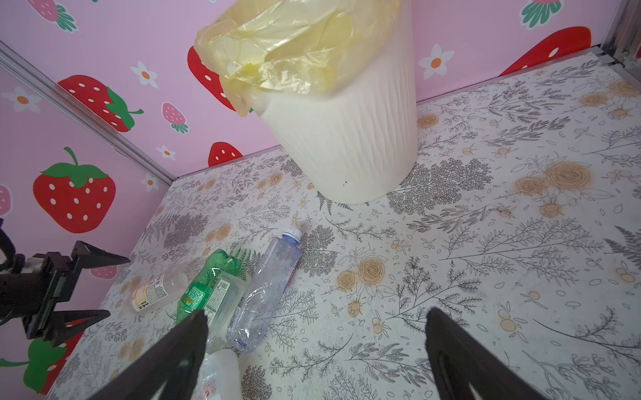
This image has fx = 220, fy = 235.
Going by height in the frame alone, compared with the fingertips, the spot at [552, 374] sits lower.
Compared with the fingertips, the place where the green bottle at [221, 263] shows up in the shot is higher.
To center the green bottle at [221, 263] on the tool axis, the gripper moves 17 cm to the left and 20 cm down.
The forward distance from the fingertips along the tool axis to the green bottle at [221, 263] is 25 cm.
